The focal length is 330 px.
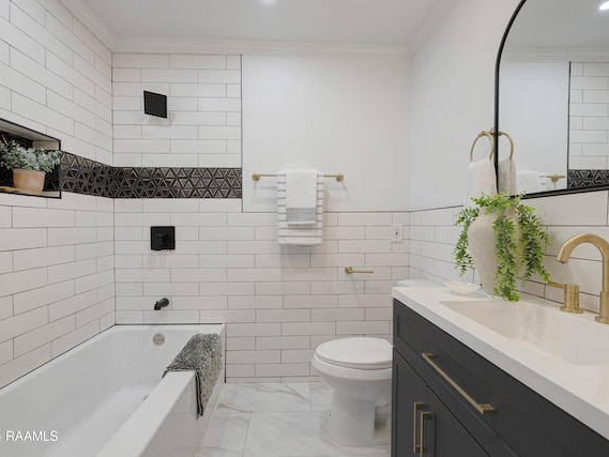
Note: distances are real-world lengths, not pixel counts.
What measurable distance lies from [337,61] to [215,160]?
115 cm

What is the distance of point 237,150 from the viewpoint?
2.43 m

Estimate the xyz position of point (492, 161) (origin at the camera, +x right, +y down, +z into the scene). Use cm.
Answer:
(83, -30, 146)

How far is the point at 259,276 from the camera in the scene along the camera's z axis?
2458 mm

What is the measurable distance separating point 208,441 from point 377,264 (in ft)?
5.09

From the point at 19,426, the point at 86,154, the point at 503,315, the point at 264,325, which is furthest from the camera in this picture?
the point at 264,325

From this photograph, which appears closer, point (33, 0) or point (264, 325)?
point (33, 0)

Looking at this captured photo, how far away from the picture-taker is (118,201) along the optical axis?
241cm

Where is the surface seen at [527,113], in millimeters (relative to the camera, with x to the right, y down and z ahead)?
(871, -448, 1294)

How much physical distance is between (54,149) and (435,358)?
7.03 feet

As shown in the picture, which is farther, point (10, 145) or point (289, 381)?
point (289, 381)

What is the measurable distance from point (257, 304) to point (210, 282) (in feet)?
1.26

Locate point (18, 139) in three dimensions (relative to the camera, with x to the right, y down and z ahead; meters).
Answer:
(-1.51, -0.47, 1.75)

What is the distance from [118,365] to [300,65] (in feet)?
8.13

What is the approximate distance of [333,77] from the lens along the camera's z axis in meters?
2.44

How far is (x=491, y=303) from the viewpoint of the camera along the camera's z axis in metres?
1.17

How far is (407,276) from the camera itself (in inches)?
98.0

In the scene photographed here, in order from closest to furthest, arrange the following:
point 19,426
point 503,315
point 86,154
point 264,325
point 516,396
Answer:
point 516,396, point 503,315, point 19,426, point 86,154, point 264,325

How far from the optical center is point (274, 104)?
243cm

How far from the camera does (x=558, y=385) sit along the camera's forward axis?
22.2 inches

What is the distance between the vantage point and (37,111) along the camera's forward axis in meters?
1.69

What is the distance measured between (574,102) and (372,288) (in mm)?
1688

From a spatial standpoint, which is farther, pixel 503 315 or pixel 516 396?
pixel 503 315
